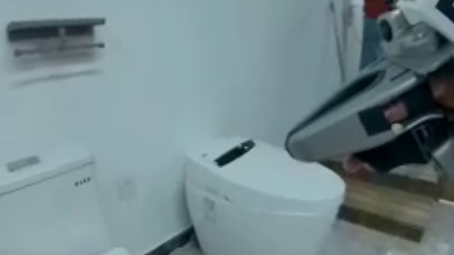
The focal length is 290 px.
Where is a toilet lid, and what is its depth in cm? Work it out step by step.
Location: (245, 172)
Opposite edges: (191, 157), (342, 195)
Size in the image = sqrt((342 - 191)^2 + (195 - 157)^2) = 156 px
Real size ≈ 61.8 cm
Distance = focal length * real size / size in the image = 290 * 61.8 / 156 = 114.9 cm
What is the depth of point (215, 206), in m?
1.136
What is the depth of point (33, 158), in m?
0.702
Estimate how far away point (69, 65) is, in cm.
90.2
